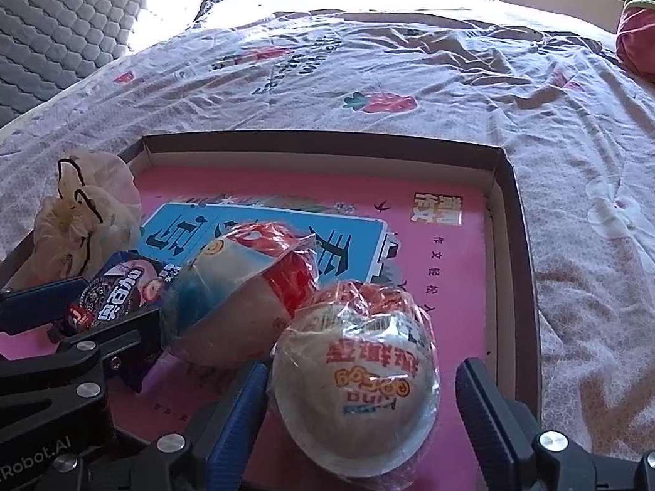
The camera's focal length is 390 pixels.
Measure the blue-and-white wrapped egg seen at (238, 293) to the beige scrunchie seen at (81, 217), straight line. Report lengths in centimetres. 15.1 centimetres
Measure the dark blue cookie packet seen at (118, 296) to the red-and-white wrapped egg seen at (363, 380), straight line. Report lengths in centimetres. 13.0 centimetres
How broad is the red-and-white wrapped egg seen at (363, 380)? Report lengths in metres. The red-and-white wrapped egg seen at (363, 380): about 0.048 metres.
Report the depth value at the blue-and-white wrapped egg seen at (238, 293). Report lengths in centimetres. 12.6 centimetres, roughly.
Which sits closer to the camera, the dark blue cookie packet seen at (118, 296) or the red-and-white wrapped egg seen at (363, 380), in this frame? The nearer one is the red-and-white wrapped egg.
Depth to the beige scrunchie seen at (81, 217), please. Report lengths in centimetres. It's about 18.9 centimetres away.
